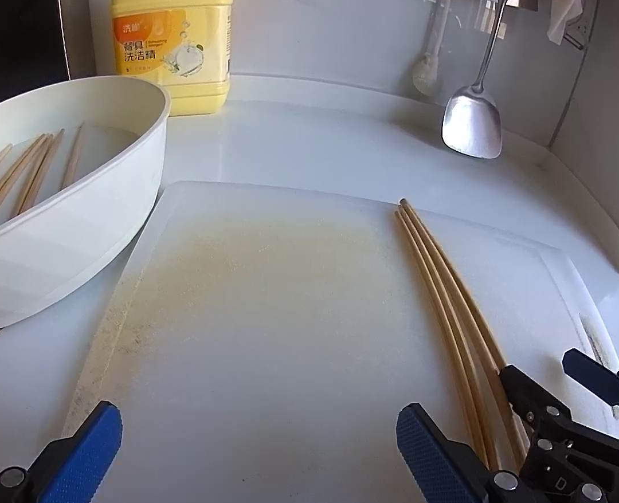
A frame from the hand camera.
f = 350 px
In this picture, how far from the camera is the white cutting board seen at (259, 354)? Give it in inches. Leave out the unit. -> 6.4
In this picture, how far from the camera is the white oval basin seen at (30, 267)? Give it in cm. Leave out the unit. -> 13.4
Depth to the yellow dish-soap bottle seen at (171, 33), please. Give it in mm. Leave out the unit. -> 315
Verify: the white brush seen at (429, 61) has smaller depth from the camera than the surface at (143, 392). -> No.
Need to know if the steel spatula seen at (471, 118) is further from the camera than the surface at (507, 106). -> No.
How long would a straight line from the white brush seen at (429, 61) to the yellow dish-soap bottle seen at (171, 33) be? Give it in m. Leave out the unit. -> 0.331
